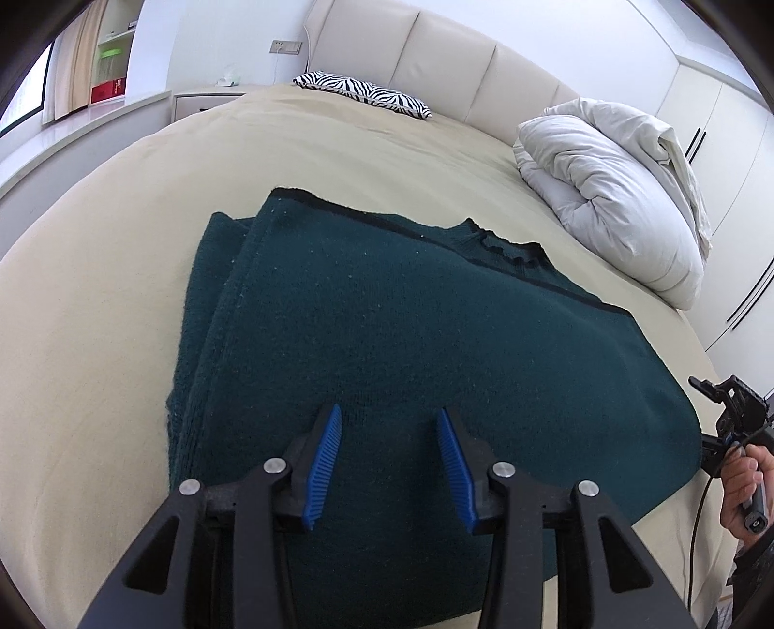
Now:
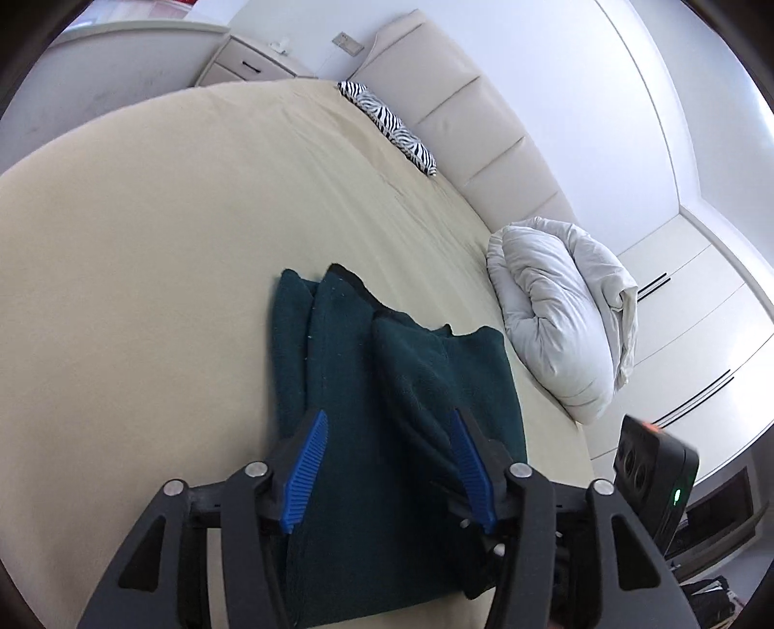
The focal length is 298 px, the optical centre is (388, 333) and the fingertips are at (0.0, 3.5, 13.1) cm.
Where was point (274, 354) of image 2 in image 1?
[189, 293]
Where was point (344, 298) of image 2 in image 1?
[289, 215]
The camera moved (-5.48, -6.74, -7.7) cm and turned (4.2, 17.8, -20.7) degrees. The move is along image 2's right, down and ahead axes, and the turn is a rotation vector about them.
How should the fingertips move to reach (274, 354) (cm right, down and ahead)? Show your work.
Same point in image 1: (189, 293)
Lens distortion: too large to triangulate
Estimated depth: about 17.5 cm
Right of the camera: about -7.0 cm
Down from the camera: about 1.3 cm
From the fingertips = (right, down, depth) - fingertips = (-7.0, 1.3, 17.5) - (0.0, 3.5, 13.1) = (-7.0, -2.2, 4.4) cm
Is that point where the fingertips would close? no
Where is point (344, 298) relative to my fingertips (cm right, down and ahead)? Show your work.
Same point in image 1: (289, 215)
Lens distortion: too large to triangulate
Estimated depth: about 24.4 cm
Right of the camera = (x - centre x) * depth / focal length = (344 - 388) * 24.4 / 298 = -3.6 cm
Down from the camera = (y - centre y) * depth / focal length = (298 - 333) * 24.4 / 298 = -2.9 cm
From the fingertips = (right, down, depth) - fingertips = (-3.6, -2.9, 24.4) - (0.0, 3.5, 13.1) = (-3.6, -6.4, 11.3) cm
Is that point where the fingertips would close? no
